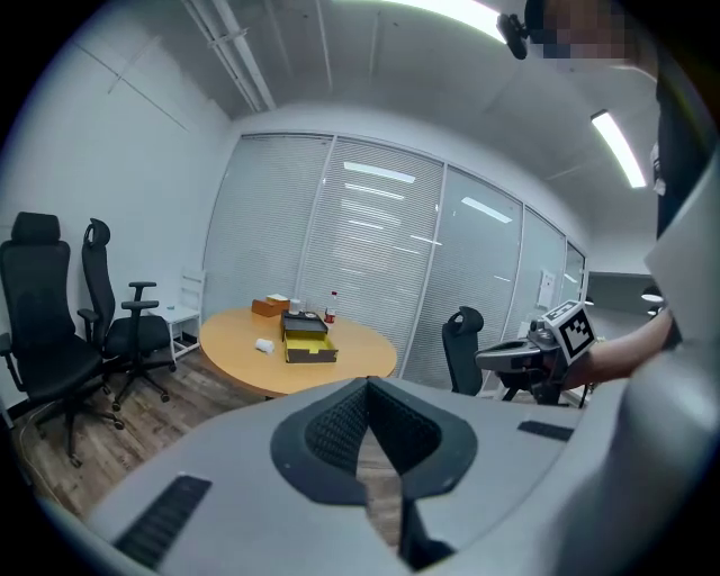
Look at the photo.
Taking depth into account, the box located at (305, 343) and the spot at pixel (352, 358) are 0.22 m apart.
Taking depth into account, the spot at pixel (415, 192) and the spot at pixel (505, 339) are 1.78 m apart.
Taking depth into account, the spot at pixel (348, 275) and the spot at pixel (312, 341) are 0.78 m apart.
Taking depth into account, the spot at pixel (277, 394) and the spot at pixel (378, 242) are 1.29 m apart.
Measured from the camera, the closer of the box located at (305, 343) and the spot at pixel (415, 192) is the box located at (305, 343).
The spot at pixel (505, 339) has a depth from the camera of 1.48 m.
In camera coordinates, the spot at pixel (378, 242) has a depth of 1.42 m.
